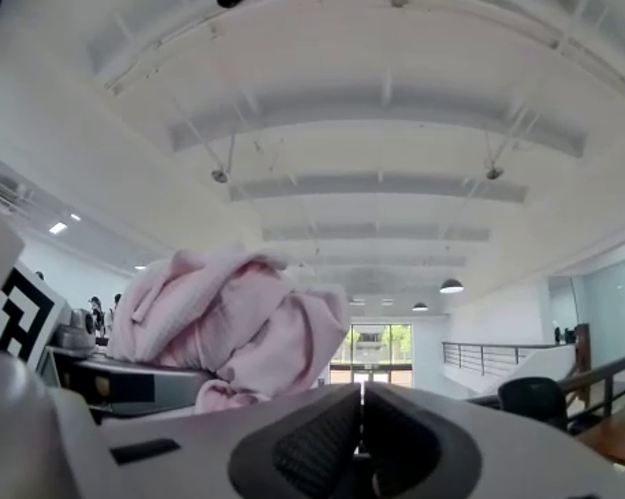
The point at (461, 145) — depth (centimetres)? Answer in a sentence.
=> The point at (461, 145) sits about 219 cm away.
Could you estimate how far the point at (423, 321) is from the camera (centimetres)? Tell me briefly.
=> Approximately 566 cm.
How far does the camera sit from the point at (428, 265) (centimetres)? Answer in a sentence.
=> It's 483 cm away.
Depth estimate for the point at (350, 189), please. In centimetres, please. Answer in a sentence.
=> The point at (350, 189) sits about 334 cm away.
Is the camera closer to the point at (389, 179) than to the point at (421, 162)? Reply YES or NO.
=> NO
